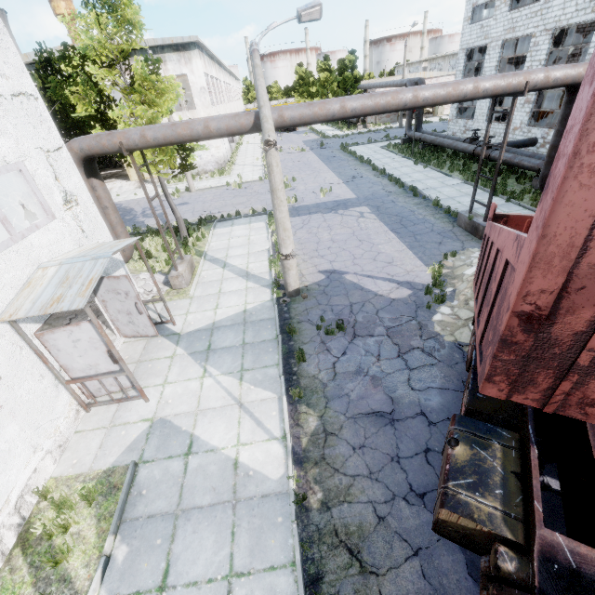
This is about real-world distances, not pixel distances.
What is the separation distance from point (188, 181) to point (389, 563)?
25488 mm

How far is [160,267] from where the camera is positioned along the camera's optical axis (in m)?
12.9

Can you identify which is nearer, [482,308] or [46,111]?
[482,308]

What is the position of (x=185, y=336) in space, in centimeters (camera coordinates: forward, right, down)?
(913, -344, 118)

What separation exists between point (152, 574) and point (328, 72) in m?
63.6

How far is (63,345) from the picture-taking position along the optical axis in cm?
646

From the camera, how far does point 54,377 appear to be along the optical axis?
6.47 meters

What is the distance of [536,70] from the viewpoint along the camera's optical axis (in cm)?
904

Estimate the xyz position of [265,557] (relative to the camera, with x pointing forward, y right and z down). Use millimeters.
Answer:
(4535, -489, 3961)

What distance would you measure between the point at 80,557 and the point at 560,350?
7.11 meters

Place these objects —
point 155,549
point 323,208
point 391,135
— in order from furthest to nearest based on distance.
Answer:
point 391,135
point 323,208
point 155,549

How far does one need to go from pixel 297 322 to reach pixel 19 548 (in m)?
7.10

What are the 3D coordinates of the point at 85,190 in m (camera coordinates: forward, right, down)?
(8.59, -6.14, -3.10)

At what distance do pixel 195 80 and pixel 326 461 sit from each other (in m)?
30.7

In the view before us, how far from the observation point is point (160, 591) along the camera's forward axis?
436cm

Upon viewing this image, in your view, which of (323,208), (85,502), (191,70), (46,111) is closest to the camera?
(85,502)

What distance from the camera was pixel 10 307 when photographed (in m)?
5.59

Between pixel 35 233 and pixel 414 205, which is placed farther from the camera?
pixel 414 205

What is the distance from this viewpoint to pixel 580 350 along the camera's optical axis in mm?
2117

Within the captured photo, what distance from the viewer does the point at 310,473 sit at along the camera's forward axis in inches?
214

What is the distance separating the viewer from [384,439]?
5797 millimetres

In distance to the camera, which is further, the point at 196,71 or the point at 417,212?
the point at 196,71

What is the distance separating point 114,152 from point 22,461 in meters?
8.15
